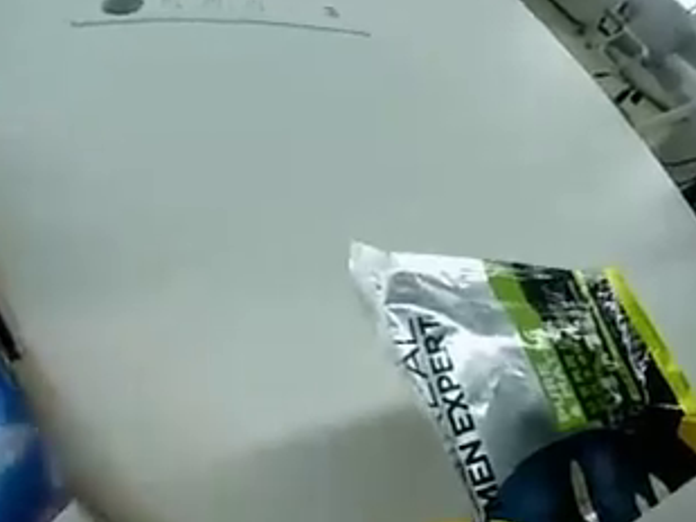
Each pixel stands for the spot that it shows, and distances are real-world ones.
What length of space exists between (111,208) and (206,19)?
22.1 cm

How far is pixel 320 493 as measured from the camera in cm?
19.7

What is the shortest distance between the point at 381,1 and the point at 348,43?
145 millimetres

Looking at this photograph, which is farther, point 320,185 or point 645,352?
point 320,185

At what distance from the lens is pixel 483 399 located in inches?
5.47

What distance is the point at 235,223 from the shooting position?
10.51 inches

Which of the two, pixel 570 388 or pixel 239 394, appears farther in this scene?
pixel 239 394

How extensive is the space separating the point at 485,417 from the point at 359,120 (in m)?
0.275

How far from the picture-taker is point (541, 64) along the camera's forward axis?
605mm

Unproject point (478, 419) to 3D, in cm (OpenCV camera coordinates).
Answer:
(3.8, 4.9, 13.5)

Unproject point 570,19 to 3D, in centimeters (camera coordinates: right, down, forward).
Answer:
(180.0, -221.0, 347.4)

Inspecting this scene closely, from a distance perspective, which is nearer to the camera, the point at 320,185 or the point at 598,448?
the point at 598,448

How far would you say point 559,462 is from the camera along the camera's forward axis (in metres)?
0.136

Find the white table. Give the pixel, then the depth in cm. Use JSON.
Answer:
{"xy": [215, 190], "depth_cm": 27.5}

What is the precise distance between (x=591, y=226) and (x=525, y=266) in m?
0.273

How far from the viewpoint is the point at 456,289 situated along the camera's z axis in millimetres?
160

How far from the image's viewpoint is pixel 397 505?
204mm

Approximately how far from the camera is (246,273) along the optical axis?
252 millimetres
